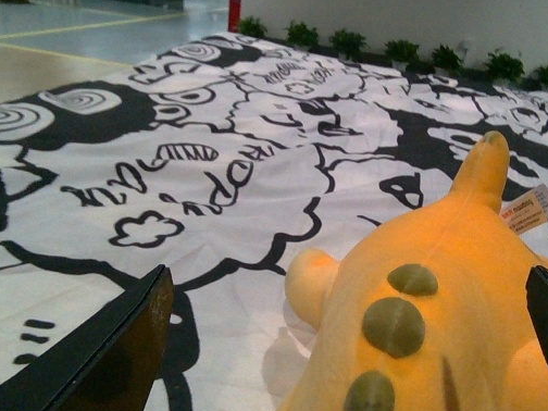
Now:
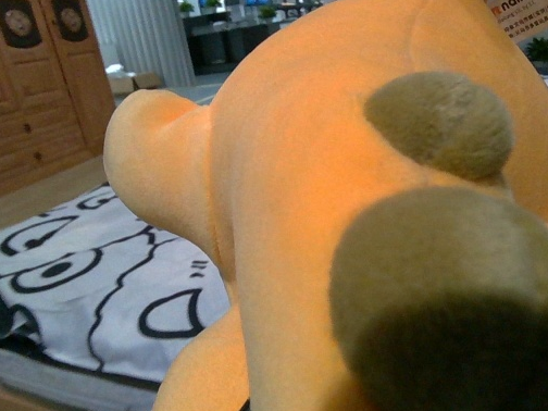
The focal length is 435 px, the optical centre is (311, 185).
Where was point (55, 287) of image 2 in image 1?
out of view
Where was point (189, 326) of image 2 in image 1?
out of view
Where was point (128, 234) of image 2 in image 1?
out of view
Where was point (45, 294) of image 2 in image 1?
out of view
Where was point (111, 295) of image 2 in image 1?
out of view
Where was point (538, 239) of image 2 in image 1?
on the gripper
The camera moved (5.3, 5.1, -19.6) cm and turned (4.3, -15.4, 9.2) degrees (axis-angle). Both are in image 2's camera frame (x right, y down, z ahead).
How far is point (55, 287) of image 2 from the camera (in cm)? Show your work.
Match in image 1: out of view, so can't triangulate
Estimated depth ≈ 47.4 cm
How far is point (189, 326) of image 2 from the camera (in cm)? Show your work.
Match in image 1: out of view, so can't triangulate
Estimated depth ≈ 41.3 cm
